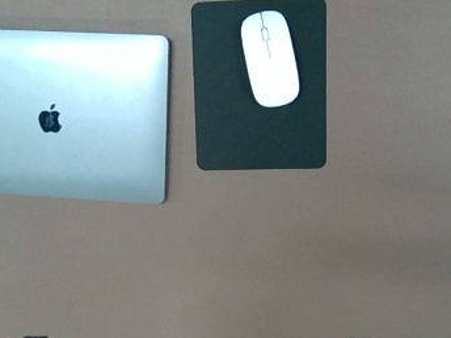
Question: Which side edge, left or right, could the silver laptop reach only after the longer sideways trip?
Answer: right

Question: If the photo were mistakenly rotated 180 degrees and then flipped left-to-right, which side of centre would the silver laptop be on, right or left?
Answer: left

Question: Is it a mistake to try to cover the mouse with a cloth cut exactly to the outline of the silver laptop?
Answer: no

